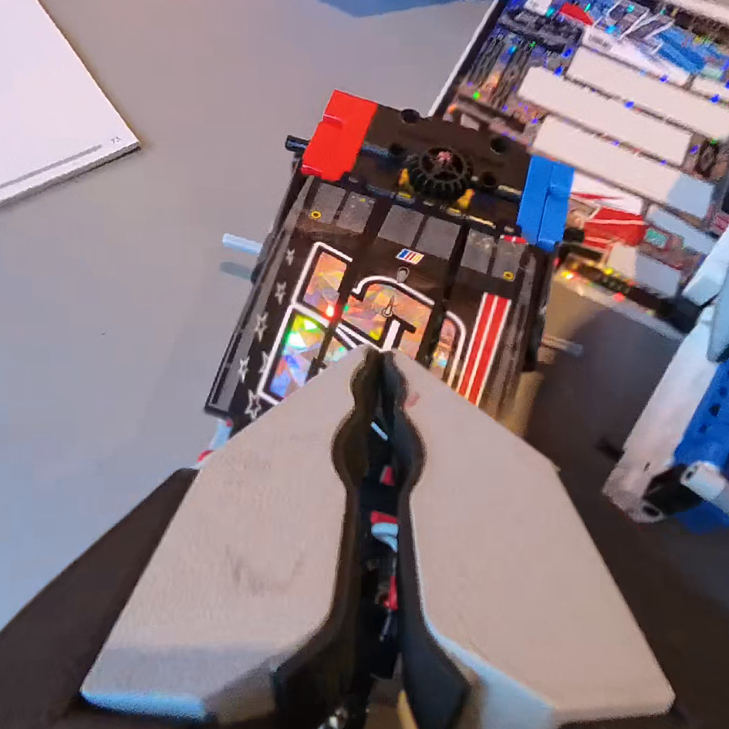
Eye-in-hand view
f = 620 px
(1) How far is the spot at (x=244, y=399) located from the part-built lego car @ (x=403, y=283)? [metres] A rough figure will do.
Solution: 0.05 m.
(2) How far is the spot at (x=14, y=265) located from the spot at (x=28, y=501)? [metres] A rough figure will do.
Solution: 0.09 m.
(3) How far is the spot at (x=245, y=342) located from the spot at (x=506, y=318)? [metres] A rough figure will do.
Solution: 0.07 m.
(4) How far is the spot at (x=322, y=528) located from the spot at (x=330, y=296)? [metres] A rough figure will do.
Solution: 0.09 m.
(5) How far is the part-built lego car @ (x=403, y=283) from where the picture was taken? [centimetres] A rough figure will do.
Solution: 17 cm.
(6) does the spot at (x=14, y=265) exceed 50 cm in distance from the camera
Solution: No.
